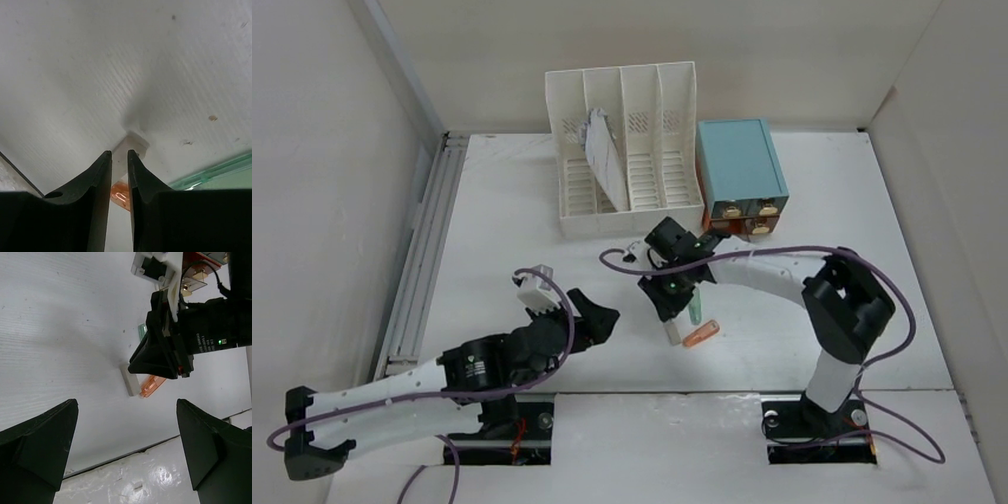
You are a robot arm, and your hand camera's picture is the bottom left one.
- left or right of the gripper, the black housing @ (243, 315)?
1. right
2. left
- 1
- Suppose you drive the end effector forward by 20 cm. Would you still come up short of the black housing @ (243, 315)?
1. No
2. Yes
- 1
